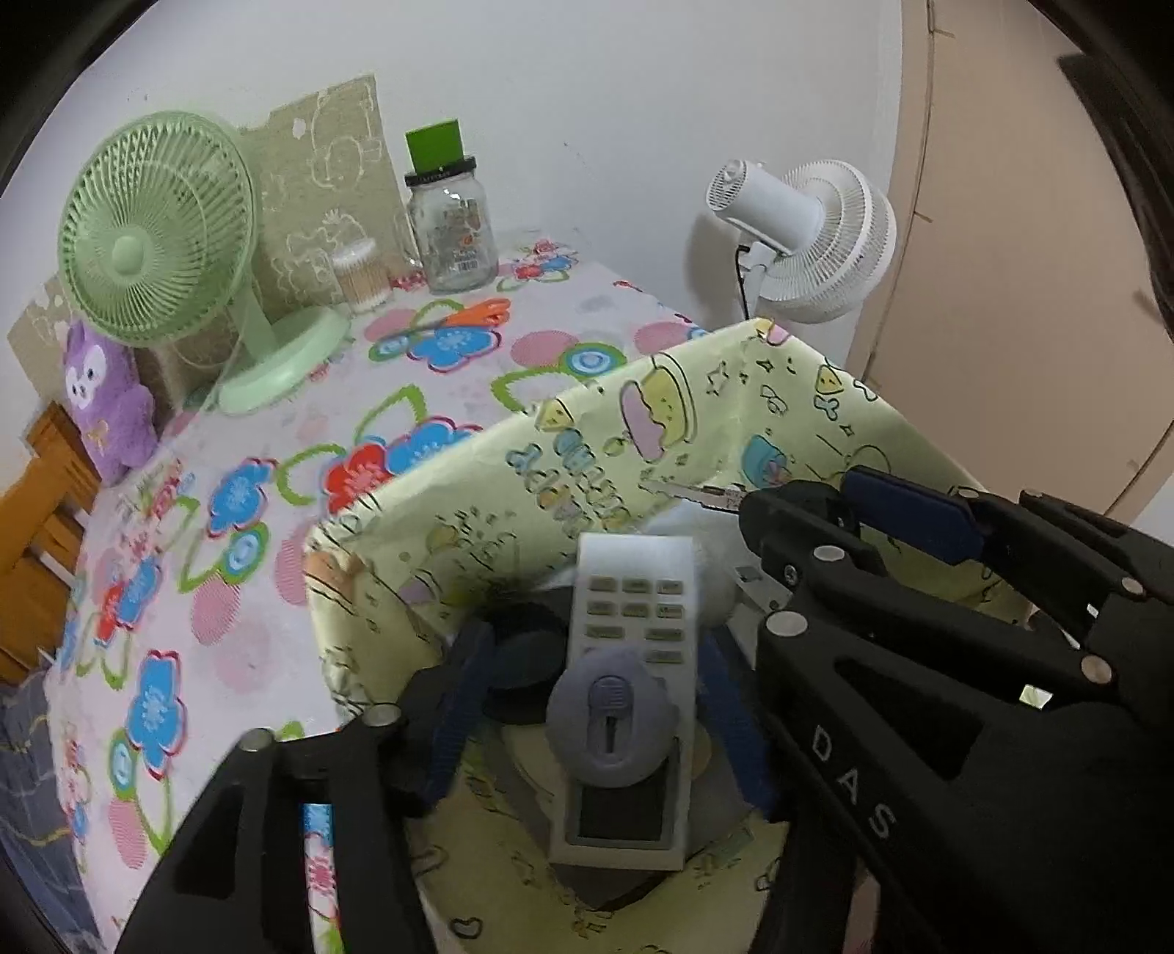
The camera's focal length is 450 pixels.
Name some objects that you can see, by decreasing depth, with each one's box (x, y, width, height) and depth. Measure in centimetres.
white fan: [707, 160, 190, 164], 49.0 cm
cotton swab container: [331, 238, 62, 77], 39.7 cm
glass mason jar: [405, 156, 93, 138], 34.7 cm
white remote control: [549, 534, 150, 336], 15.5 cm

